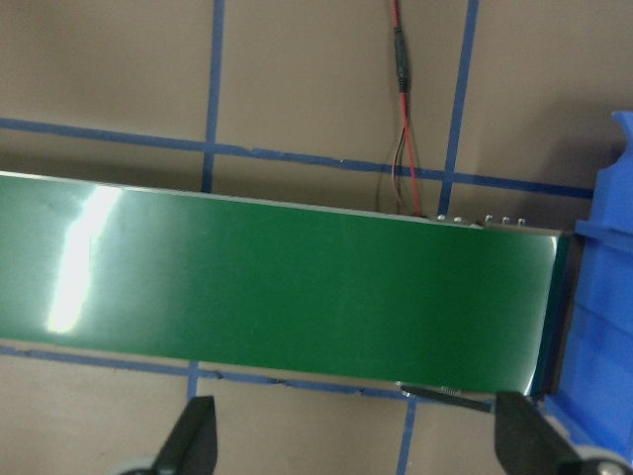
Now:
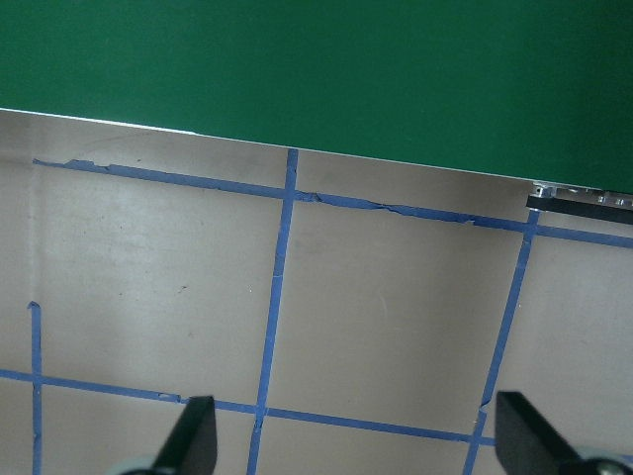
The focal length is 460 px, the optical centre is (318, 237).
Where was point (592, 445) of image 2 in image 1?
out of view
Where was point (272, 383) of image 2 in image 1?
out of view
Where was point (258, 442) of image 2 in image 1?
out of view
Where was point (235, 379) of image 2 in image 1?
out of view
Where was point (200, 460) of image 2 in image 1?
on the gripper
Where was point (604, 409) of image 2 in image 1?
out of view
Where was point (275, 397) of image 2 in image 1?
out of view
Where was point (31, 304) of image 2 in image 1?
out of view
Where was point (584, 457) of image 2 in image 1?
on the gripper
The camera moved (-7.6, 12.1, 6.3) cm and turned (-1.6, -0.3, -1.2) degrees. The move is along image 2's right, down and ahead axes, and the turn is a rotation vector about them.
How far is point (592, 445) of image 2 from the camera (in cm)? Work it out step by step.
Same point in image 1: out of view, so can't triangulate
Estimated depth ~ 50.3 cm
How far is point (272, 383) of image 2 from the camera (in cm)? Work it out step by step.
Same point in image 1: out of view, so can't triangulate
Estimated depth ~ 49.4 cm
